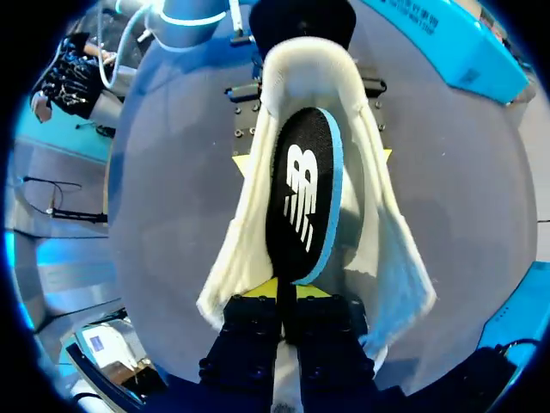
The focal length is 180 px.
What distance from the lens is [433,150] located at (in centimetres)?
15.1

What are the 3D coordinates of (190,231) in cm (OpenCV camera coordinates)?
(-11.1, 2.2, 18.5)

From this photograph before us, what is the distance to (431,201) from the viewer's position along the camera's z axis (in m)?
0.149

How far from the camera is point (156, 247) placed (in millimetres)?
193

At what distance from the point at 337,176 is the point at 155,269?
254mm

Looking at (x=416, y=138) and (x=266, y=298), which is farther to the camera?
(x=416, y=138)

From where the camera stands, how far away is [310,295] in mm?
89

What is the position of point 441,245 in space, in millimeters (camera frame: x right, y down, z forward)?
(171, 38, 144)

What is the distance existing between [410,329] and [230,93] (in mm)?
305

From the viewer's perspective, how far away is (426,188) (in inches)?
5.95

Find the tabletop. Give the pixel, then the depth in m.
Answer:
(173, 172), 0.195 m

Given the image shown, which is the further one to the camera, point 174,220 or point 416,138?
point 174,220

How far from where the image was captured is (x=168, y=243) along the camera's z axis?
190 millimetres

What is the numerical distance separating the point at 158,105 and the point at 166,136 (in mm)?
91

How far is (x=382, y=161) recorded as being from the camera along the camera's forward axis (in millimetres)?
86

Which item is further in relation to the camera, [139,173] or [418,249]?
[139,173]

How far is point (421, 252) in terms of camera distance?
0.149 metres

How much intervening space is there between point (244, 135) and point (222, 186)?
3.03 inches

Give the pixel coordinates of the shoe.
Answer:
(382, 259)
